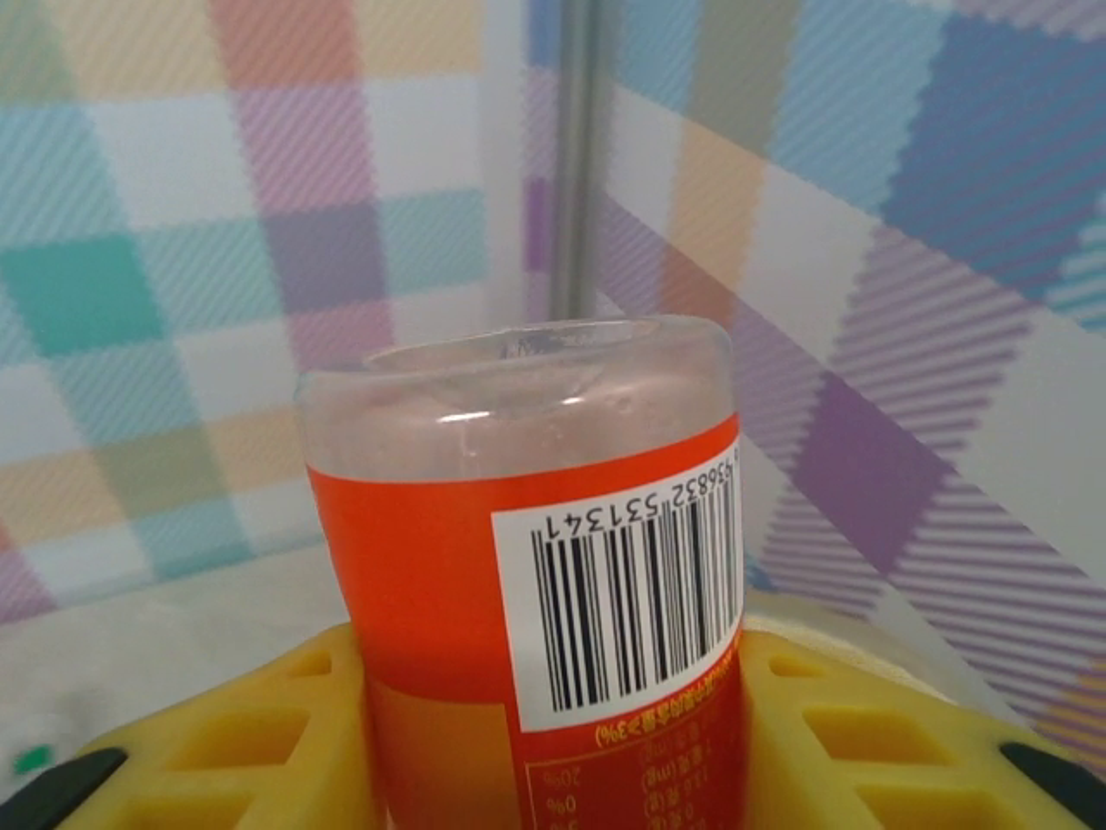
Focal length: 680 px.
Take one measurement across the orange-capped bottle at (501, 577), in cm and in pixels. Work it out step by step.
Physical span ≈ 4.8 cm
Endpoints: (341, 582), (741, 571)
Apparent span = √((741 - 341)² + (582 - 571)²) = 400 px
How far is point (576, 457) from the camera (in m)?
0.065
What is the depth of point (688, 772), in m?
0.076
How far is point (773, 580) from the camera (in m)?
0.479
